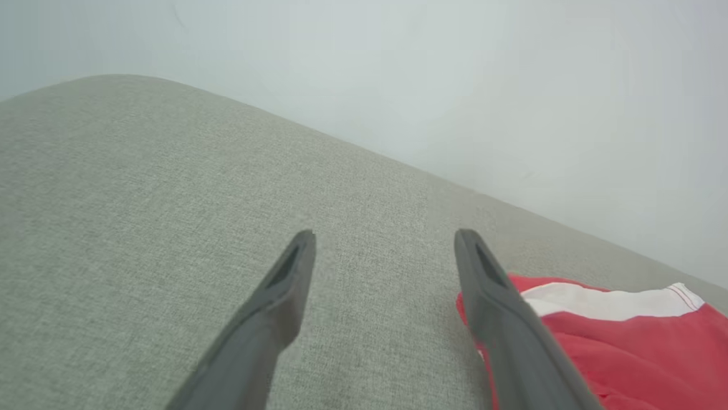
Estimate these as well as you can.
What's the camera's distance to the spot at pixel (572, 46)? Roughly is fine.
I'd say 488mm.

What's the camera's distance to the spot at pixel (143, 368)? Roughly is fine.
I'd say 151mm.

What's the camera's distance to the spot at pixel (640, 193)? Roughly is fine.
I'd say 578mm.

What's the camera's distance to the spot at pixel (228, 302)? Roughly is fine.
I'd say 186mm.

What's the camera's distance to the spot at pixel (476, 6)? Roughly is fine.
I'd say 481mm.

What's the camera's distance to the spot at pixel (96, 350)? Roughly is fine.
I'd say 151mm.

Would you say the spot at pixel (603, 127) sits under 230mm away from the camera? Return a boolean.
False

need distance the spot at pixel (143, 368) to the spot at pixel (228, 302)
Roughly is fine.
Around 48mm.

